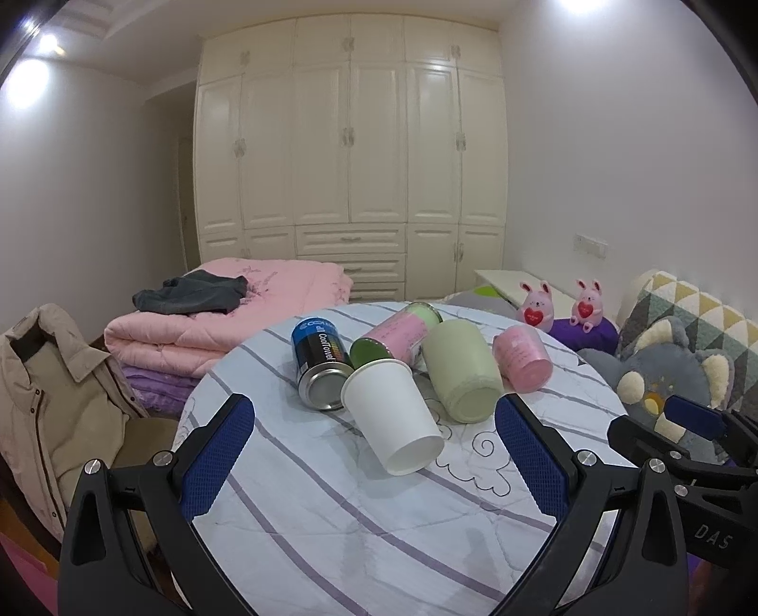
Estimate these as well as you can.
Prompt: open gripper how much for the blue metal can @ <319, 363>? Report lengths in cm.
Response: 5.5 cm

Prompt: I need to know which of the white paper cup @ <391, 418> and the blue metal can @ <319, 363> is farther from the camera.
Response: The blue metal can

Prompt: distance from camera to the striped round table @ <332, 517>? Report lengths in cm.
Response: 17.6 cm

